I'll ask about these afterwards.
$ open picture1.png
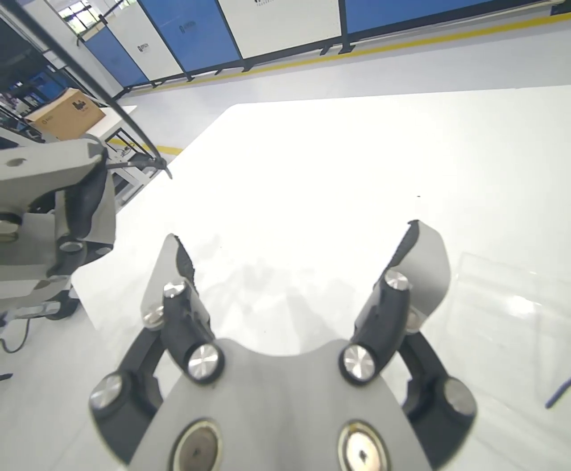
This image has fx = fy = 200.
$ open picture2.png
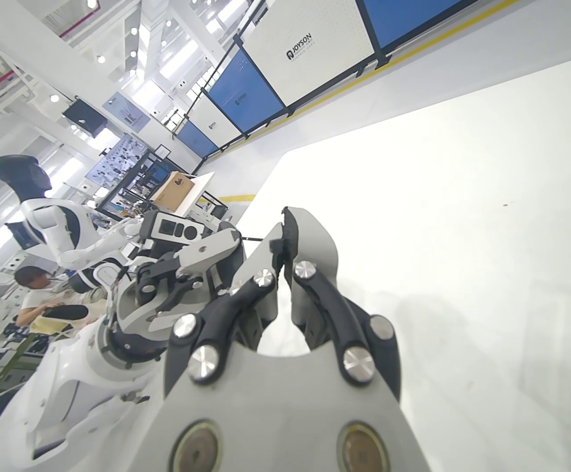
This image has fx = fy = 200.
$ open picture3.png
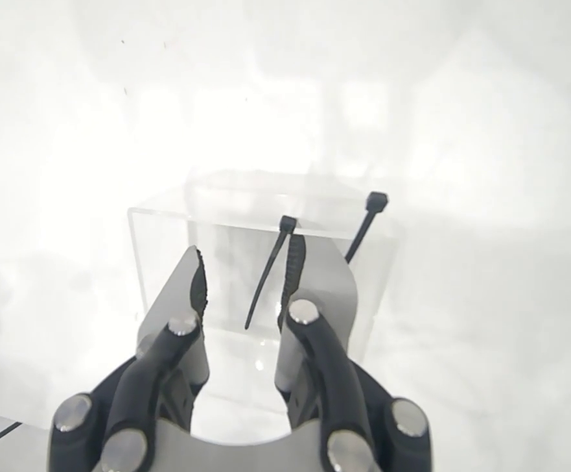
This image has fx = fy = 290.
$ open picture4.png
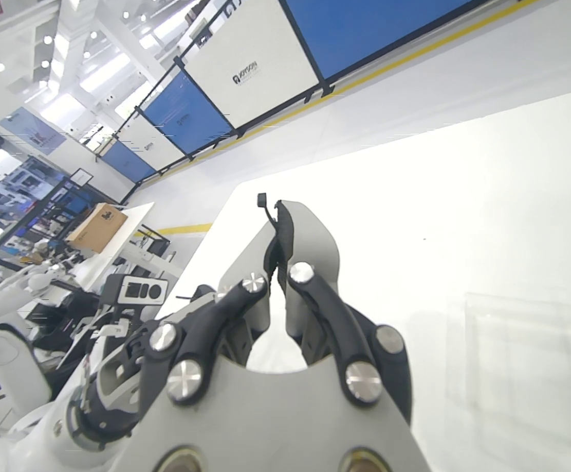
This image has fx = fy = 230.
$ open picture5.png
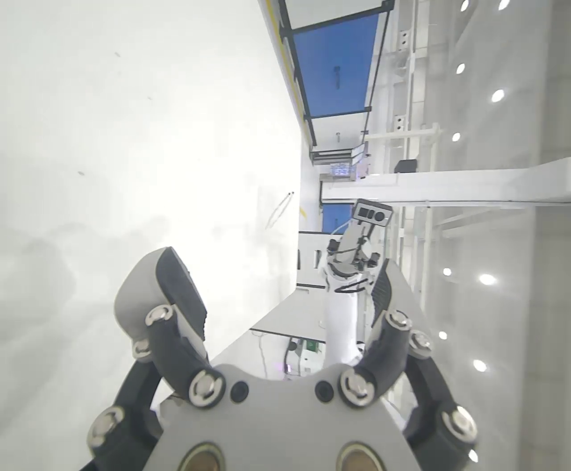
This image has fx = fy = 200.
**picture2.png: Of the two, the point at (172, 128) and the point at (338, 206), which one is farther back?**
point at (172, 128)

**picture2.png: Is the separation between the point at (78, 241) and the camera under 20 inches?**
No.

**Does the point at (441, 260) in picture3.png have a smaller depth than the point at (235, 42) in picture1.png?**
Yes.

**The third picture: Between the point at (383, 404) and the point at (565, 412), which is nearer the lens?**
point at (383, 404)

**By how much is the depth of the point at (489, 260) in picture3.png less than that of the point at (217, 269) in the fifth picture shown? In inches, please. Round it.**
6

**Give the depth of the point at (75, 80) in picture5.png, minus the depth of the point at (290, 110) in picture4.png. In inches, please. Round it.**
-97

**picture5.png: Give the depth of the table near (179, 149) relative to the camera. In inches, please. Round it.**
8

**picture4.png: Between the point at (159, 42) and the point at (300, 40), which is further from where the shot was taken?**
point at (159, 42)

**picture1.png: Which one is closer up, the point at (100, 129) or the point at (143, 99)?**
point at (100, 129)

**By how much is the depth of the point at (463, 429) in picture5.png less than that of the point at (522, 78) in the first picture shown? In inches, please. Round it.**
44

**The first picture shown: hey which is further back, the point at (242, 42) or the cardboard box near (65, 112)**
point at (242, 42)

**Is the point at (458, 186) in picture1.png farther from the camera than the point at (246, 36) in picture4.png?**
No.

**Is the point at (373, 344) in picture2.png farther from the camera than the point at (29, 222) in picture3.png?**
No.

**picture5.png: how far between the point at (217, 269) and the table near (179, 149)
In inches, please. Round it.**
6

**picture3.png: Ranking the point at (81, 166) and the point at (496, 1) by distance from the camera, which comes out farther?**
point at (81, 166)

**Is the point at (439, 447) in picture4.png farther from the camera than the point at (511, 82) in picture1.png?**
No.

